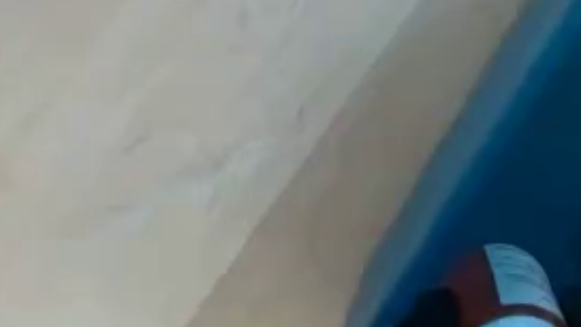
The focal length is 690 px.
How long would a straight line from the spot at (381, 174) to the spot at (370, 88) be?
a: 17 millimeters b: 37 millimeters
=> a: 17 millimeters
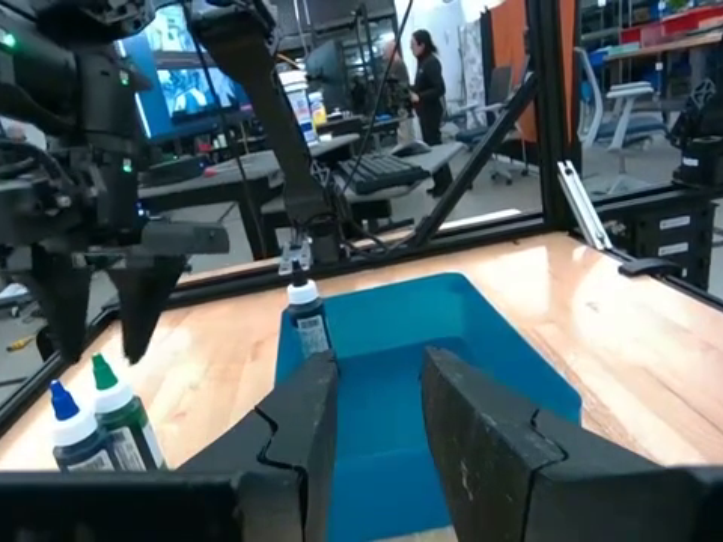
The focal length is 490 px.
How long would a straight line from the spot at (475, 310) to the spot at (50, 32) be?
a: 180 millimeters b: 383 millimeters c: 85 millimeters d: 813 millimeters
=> b: 383 millimeters
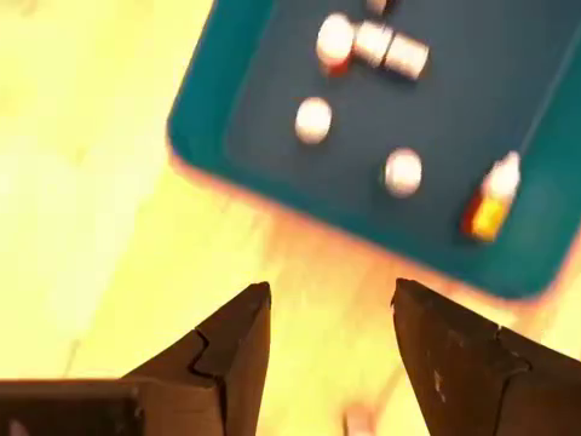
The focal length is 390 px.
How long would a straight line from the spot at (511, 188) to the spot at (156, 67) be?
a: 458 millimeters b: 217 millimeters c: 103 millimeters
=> b: 217 millimeters
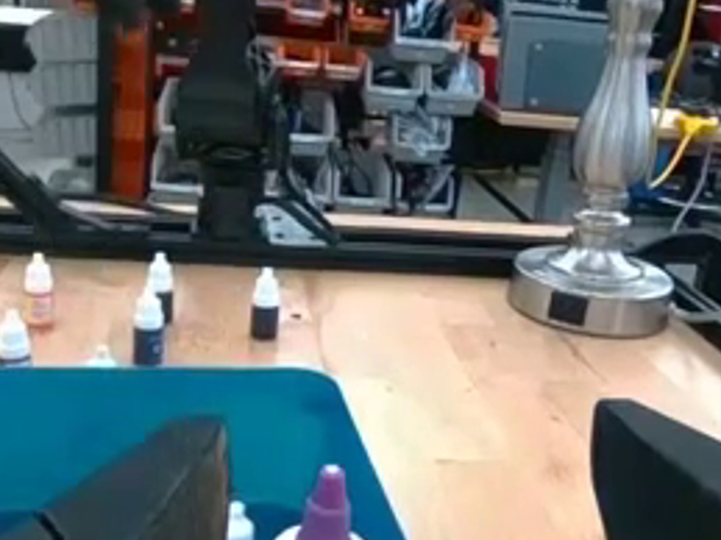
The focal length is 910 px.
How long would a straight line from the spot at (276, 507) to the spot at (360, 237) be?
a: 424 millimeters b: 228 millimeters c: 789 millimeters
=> a: 424 millimeters
